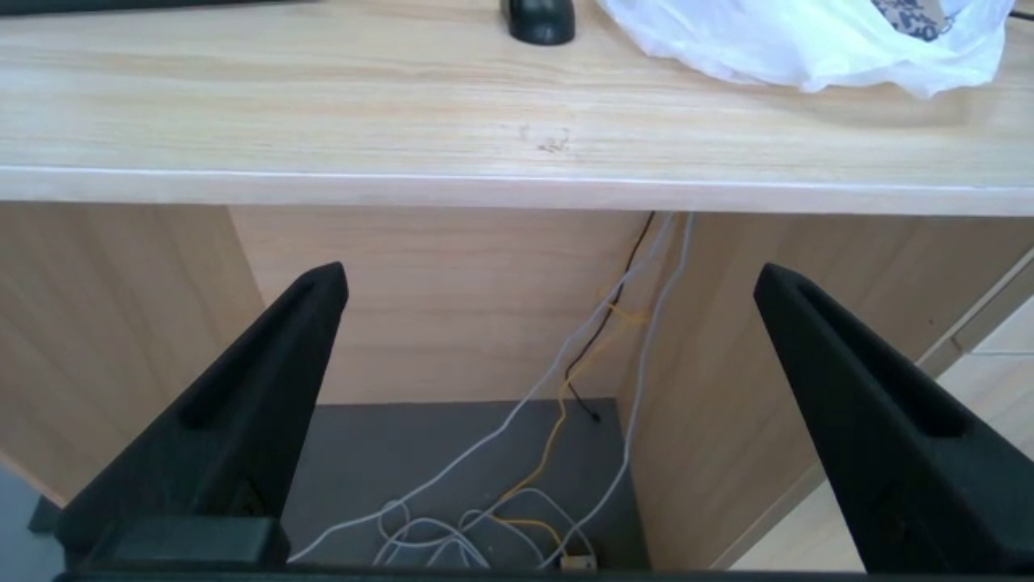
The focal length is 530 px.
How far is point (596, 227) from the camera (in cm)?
89.5
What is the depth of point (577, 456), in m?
1.189
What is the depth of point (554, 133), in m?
0.306
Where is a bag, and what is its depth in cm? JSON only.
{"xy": [810, 46], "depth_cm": 32.9}
